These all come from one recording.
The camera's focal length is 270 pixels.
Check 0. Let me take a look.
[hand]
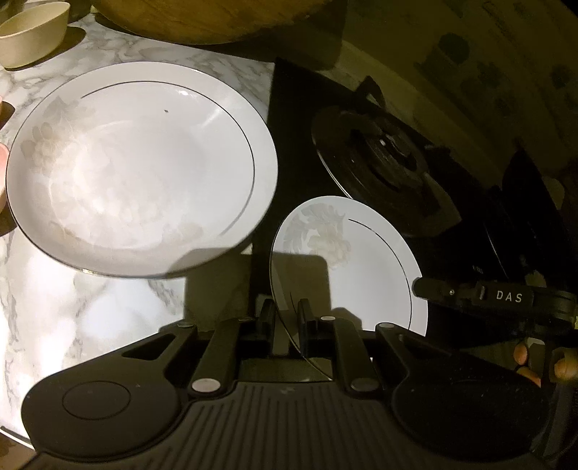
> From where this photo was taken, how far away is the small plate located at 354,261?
I'd say 8.4 inches.
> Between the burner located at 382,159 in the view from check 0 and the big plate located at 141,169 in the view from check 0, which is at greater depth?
The burner is more distant.
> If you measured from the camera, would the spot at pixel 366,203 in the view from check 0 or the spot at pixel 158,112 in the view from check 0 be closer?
The spot at pixel 158,112 in the view from check 0 is the nearer one.
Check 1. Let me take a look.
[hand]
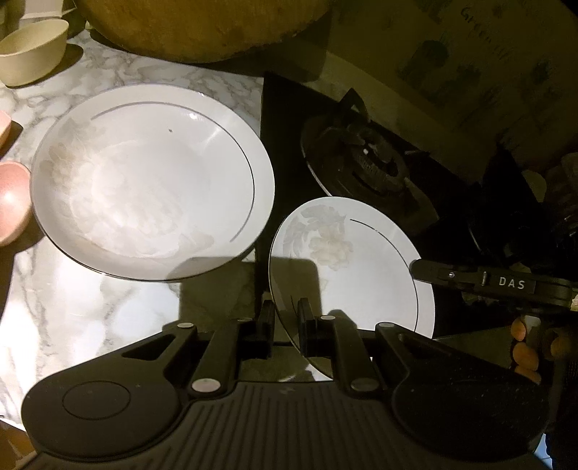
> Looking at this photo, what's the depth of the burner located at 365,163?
Close to 11.7 inches.
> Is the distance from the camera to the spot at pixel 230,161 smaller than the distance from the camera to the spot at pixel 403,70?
yes
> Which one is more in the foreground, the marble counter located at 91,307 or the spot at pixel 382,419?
The spot at pixel 382,419 is the nearer one.
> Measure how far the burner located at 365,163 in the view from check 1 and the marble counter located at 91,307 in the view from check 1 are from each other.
It's about 12.0 inches.
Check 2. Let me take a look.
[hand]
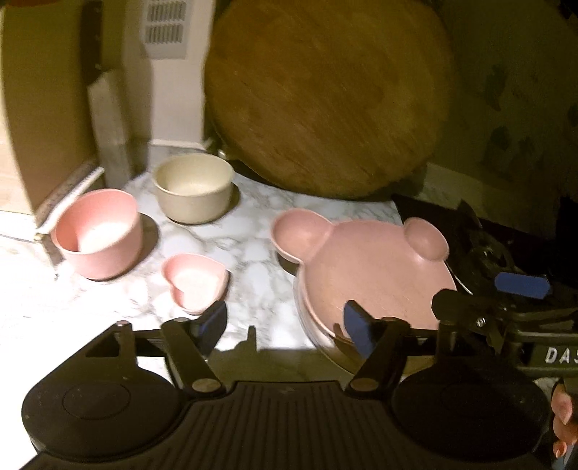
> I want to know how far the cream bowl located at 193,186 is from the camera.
Approximately 15.9 inches.
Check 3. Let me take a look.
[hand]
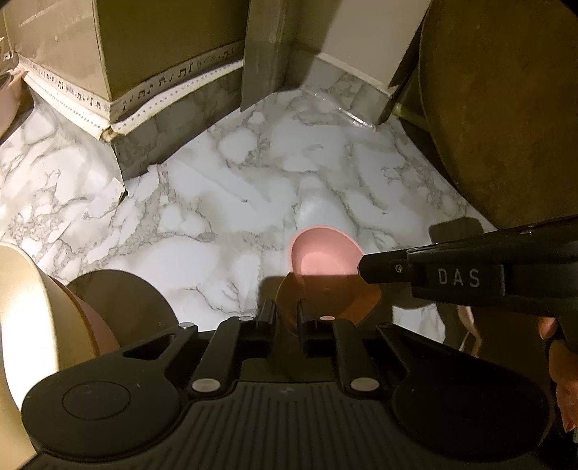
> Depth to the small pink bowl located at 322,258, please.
7.8 inches, roughly.
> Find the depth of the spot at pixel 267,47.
I'd say 9.1 inches.
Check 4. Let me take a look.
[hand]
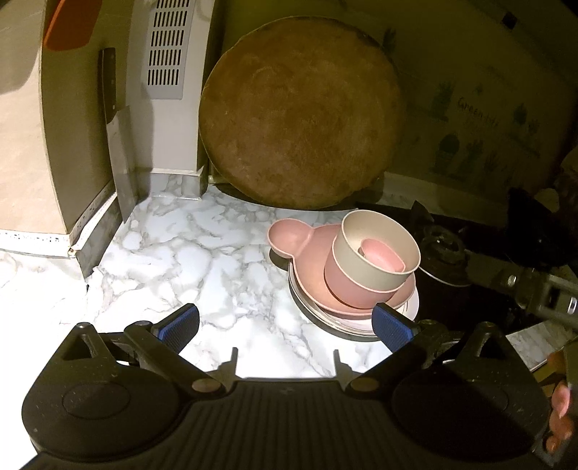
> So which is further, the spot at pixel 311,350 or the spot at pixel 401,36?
Farther: the spot at pixel 401,36
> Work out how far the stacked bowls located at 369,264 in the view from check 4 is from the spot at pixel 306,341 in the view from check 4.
~4.9 inches
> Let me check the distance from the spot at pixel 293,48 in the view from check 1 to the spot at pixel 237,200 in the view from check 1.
approx 15.3 inches
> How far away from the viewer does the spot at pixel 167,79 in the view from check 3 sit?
Close to 7.0 inches.
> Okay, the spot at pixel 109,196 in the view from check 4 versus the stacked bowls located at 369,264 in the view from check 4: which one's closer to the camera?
The stacked bowls located at 369,264 in the view from check 4 is nearer.
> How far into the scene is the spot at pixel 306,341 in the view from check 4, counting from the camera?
Close to 12.8 inches.
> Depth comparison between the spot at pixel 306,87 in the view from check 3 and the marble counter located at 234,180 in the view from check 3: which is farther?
The spot at pixel 306,87 in the view from check 3 is further away.
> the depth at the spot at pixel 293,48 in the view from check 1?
Looks like 16.5 inches.
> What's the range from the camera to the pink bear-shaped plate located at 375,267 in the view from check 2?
About 12.4 inches.
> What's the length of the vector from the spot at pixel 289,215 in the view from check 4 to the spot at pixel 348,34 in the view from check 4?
Approximately 14.2 inches.
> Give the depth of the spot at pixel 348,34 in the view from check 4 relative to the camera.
Depth: 13.0 inches.
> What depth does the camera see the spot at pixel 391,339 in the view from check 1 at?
It's about 3.3 inches away.
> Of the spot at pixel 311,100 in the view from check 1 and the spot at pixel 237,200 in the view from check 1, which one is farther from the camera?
The spot at pixel 311,100 in the view from check 1 is the more distant one.
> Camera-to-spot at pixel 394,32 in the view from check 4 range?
I'd say 17.7 inches.
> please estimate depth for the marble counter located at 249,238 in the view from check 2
The marble counter located at 249,238 in the view from check 2 sits about 13.8 inches away.
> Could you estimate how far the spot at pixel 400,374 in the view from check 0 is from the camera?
About 2.6 inches from the camera.
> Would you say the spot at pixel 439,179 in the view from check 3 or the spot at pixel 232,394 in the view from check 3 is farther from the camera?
I'd go with the spot at pixel 439,179 in the view from check 3.
